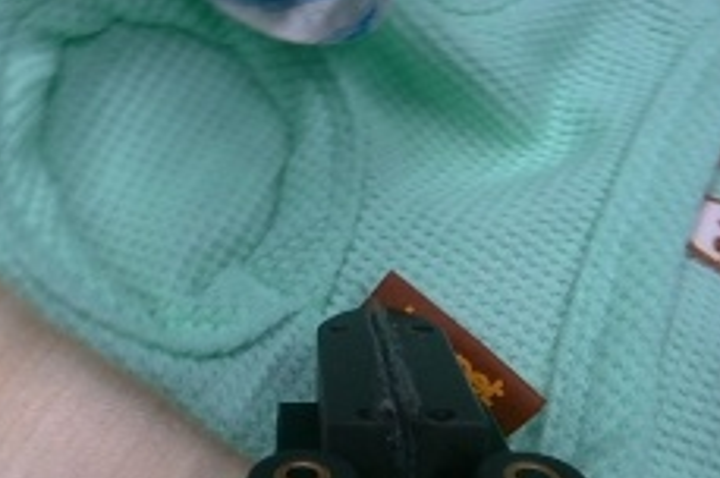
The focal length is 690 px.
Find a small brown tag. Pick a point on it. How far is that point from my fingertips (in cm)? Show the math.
Where the fingertips would meet: at (372, 369), depth ≈ 11.4 cm
Small brown tag: at (507, 394), depth ≈ 9.3 cm
Forward = object depth - fingertip depth = 9.3 - 11.4 = -2.1 cm
Right of the fingertips ≈ 1.7 cm
Down from the fingertips ≈ 0.2 cm
Straight-line distance = √(forward² + right² + down²) = √((-2.1)² + 1.7² + 0.2²) = 2.7 cm
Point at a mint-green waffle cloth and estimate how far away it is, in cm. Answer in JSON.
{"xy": [190, 174], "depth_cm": 12.4}
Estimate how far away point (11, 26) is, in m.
0.114
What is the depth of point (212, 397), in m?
0.113
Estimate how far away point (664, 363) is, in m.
0.112
